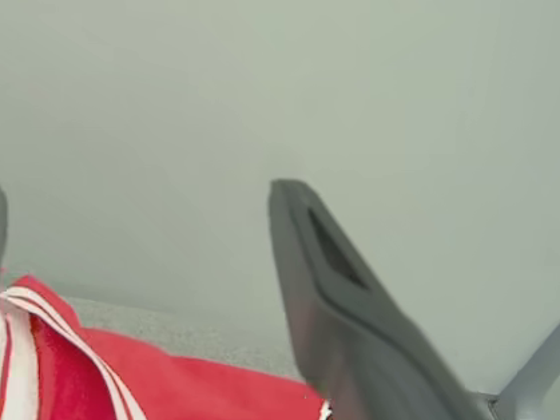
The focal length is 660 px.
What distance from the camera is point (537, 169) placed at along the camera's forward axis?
0.766m

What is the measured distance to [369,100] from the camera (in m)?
0.659

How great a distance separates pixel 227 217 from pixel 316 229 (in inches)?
23.65

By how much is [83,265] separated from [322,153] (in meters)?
0.274

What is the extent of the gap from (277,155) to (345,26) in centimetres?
14.1

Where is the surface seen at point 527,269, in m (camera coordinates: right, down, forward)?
(0.275, 0.066, 0.859)

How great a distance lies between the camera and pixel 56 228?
25.64 inches

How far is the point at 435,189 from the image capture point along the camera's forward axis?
748 millimetres

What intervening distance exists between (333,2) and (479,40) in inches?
5.83

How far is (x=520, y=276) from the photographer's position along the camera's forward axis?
2.830 ft

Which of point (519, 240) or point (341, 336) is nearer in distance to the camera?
point (341, 336)

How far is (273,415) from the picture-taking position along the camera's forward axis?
12.82 inches

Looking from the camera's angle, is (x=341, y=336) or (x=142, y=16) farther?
(x=142, y=16)

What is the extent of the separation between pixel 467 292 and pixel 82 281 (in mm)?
451

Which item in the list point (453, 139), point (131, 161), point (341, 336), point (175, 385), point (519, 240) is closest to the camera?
point (341, 336)

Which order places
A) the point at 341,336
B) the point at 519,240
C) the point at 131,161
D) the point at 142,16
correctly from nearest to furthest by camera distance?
the point at 341,336 < the point at 142,16 < the point at 131,161 < the point at 519,240

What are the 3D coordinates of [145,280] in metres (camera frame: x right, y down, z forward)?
(-0.147, 0.079, 0.723)

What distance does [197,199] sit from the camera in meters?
0.675

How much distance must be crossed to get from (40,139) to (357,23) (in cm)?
30.6

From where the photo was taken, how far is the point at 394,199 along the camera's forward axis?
0.742 m

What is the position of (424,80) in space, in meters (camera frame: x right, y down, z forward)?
(0.131, -0.122, 0.663)

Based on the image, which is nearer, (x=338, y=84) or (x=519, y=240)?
(x=338, y=84)

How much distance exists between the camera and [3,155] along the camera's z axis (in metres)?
0.587
